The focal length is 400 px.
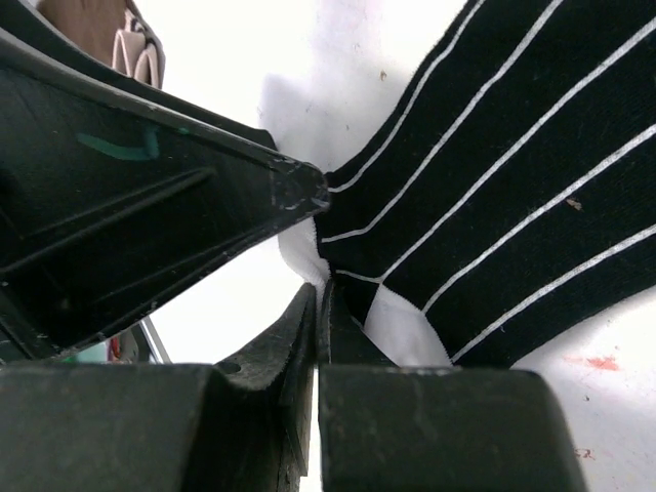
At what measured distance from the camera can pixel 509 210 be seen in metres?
0.106

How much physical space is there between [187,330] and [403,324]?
0.215 m

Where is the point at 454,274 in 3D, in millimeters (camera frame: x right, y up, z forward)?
(36, -9, 121)

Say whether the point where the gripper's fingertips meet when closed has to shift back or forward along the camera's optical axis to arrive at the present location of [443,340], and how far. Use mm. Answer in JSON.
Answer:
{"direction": "back", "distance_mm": 20}

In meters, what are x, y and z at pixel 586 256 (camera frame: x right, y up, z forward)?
(0.058, -0.003, 0.093)

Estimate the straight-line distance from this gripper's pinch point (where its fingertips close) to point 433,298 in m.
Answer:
0.041

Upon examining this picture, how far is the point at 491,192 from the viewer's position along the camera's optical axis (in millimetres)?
109

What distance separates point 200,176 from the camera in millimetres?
102

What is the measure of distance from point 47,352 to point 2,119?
0.051 meters

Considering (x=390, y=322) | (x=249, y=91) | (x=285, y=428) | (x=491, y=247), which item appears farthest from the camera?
(x=249, y=91)

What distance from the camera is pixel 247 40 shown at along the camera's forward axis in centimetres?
18.9

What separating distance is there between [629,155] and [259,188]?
0.286 ft

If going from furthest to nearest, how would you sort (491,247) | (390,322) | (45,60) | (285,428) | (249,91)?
1. (249,91)
2. (390,322)
3. (491,247)
4. (45,60)
5. (285,428)

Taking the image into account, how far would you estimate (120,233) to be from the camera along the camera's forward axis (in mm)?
99

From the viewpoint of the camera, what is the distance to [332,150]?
0.156m

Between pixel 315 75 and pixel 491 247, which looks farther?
pixel 315 75

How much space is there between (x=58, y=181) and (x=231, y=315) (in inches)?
6.35

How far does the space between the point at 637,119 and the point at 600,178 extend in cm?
1.3

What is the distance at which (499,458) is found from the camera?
0.030 m

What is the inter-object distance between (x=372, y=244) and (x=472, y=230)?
40mm

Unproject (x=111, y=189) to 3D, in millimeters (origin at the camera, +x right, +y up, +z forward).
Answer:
(-54, 13, 95)

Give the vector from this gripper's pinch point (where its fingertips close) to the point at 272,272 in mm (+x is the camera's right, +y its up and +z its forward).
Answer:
(-27, 4, 51)

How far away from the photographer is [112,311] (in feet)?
0.325

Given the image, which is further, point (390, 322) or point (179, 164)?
point (390, 322)

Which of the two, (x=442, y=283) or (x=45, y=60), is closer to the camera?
(x=45, y=60)

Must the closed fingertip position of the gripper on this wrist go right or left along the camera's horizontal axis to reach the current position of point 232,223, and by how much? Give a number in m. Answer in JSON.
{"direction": "left", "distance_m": 0.023}

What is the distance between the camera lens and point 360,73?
140mm
